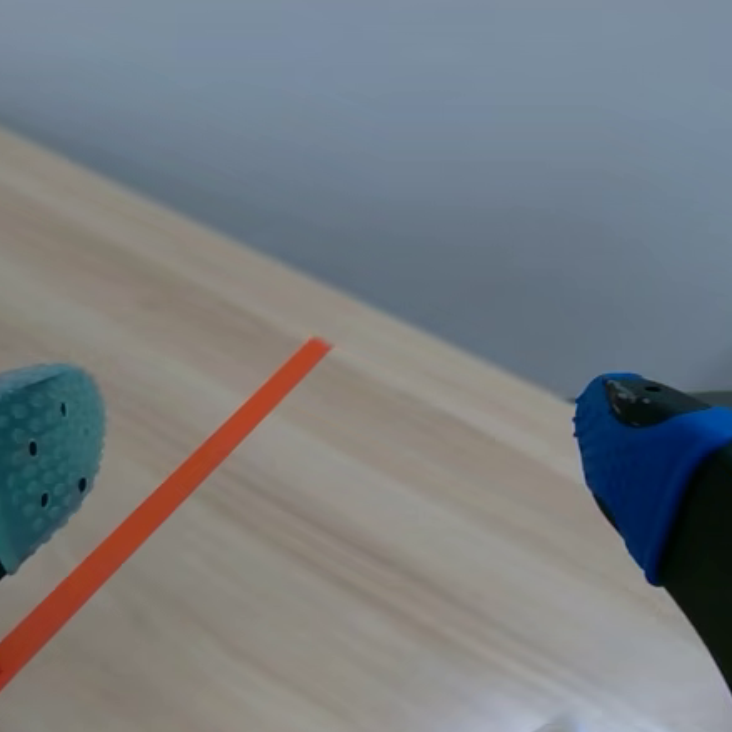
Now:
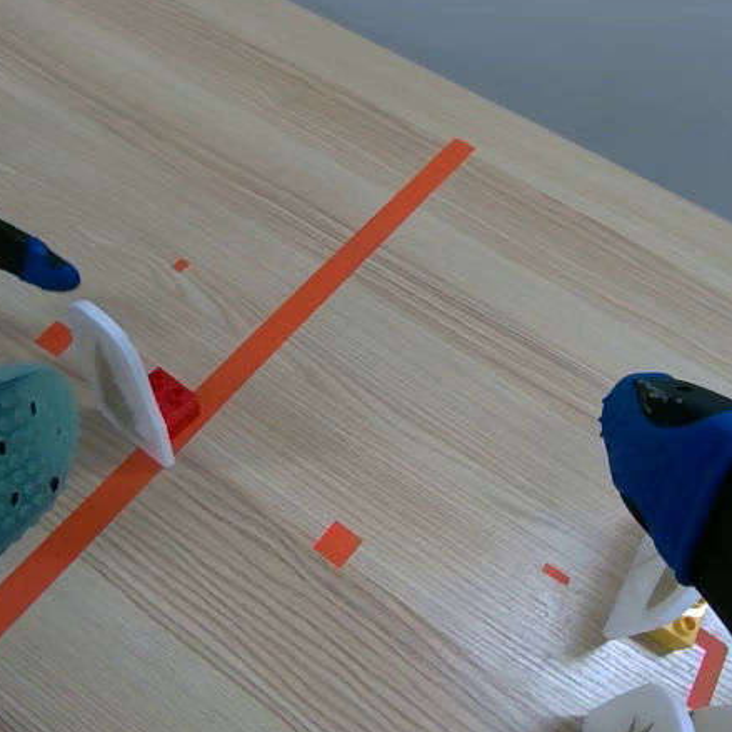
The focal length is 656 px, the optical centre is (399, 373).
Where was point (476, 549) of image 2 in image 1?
out of view
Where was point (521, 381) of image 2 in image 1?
[371, 602]
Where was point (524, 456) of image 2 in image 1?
[372, 694]
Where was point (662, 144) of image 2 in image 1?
[545, 307]
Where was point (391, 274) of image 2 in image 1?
[236, 488]
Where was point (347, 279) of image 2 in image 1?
[188, 497]
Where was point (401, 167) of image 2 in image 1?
[255, 369]
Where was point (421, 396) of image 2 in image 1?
[259, 629]
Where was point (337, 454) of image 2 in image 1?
[158, 711]
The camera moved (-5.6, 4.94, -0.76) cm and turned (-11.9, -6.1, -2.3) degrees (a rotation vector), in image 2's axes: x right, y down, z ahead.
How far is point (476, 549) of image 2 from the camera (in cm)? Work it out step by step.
Same point in image 1: out of view, so can't triangulate
Estimated depth ≈ 36.1 cm
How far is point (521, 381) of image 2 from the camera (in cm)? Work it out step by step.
Same point in image 1: (371, 602)
Lens distortion: small
Corrected for the turn = (371, 602) rotated by (11.9, 6.1, 2.3) degrees = (435, 458)
Parallax in x = 435 − 521 = -86 px
Pixels from centre = 435 − 399 = 36 px
Depth = (focal length × move right − pixels from centre × move ahead) / parallax = (656 × (-5.6) − 36 × (-0.76)) / (-86) = (-3673.6 − (-27.36)) / (-86) = -3646.24 / (-86) = 42.4 cm
